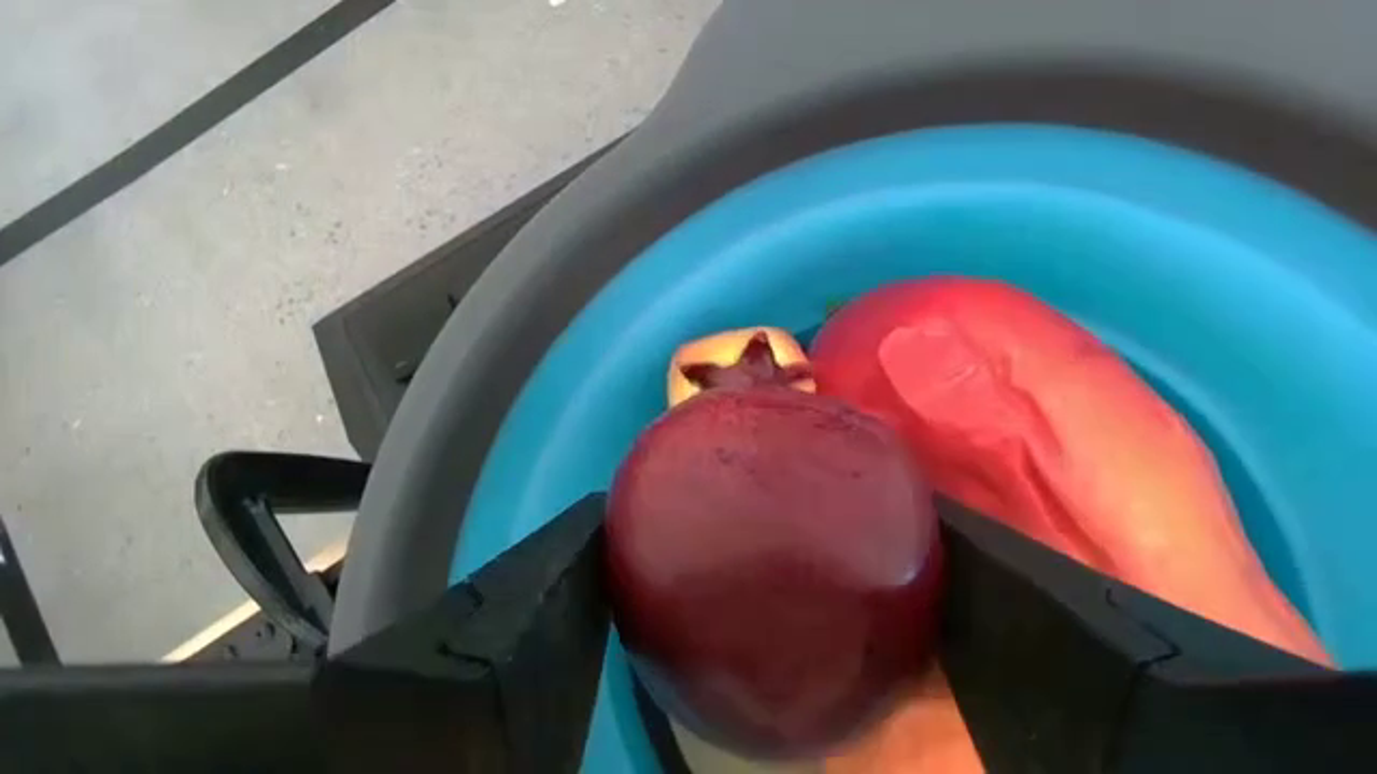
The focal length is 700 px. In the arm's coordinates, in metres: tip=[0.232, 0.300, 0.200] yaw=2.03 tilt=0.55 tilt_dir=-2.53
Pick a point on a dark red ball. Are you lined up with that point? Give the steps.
Dark red ball: pixel (777, 562)
Going straight down, the gripper lands at: (758, 515)
Error right in the image ≈ 0.002 m
Error up in the image ≈ -0.005 m
Image right, in the arm's axes = (cos(yaw), sin(yaw)) = (cos(2.03), sin(2.03)) = (-0.443, 0.896)
Image up, in the arm's axes = (-sin(yaw), cos(yaw)) = (-0.896, -0.443)
Move = error right × image right + error up × image up = 0.002 × (-0.443, 0.896) + (-0.005) × (-0.896, -0.443) = (0.004, 0.004) m
Goal = tip + move = (0.232, 0.300) + (0.004, 0.004) = (0.236, 0.304) m
Distance to move = √(0.004² + 0.004²) = 0.006 m
Lined up (within 0.02 m)? 0.006 < 0.02, so yes
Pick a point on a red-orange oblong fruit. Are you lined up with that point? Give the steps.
Red-orange oblong fruit: pixel (1033, 431)
Going straight down, the gripper lands at: (758, 515)
Error right in the image ≈ 0.043 m
Error up in the image ≈ 0.013 m
Image right, in the arm's axes = (cos(yaw), sin(yaw)) = (cos(2.03), sin(2.03)) = (-0.443, 0.896)
Image up, in the arm's axes = (-sin(yaw), cos(yaw)) = (-0.896, -0.443)
Move = error right × image right + error up × image up = 0.043 × (-0.443, 0.896) + 0.013 × (-0.896, -0.443) = (-0.031, 0.033) m
Goal = tip + move = (0.232, 0.300) + (-0.031, 0.033) = (0.201, 0.333) m
Distance to move = √((-0.031)² + 0.033²) = 0.045 m
Lined up (within 0.02 m)? 0.045 ≥ 0.02, so no
